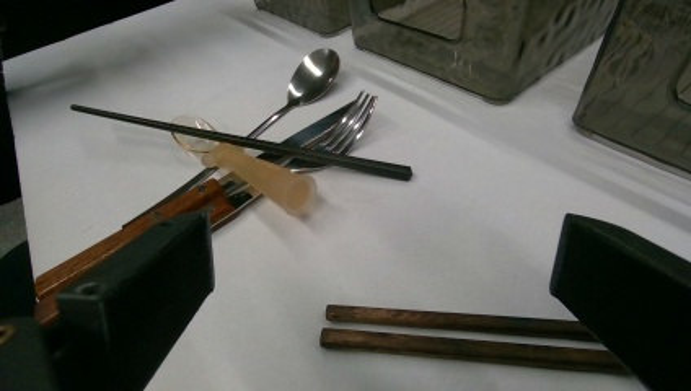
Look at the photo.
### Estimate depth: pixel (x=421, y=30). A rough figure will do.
about 23 centimetres

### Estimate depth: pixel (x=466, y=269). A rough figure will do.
about 15 centimetres

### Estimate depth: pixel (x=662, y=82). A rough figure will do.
about 15 centimetres

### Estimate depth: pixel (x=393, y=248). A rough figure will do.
about 16 centimetres

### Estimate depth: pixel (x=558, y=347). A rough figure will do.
about 12 centimetres

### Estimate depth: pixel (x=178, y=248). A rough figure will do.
about 7 centimetres

